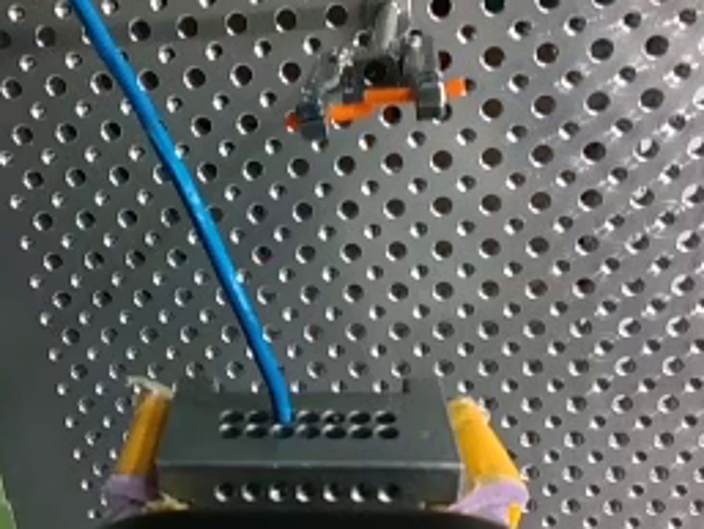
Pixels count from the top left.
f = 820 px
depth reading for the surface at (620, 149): 34.2 centimeters
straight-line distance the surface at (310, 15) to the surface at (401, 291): 12.6 centimeters
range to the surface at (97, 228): 37.0 centimeters
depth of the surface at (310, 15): 32.8 centimeters
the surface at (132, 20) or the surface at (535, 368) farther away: the surface at (535, 368)
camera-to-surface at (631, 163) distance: 34.4 centimeters
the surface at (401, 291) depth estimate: 37.7 centimeters
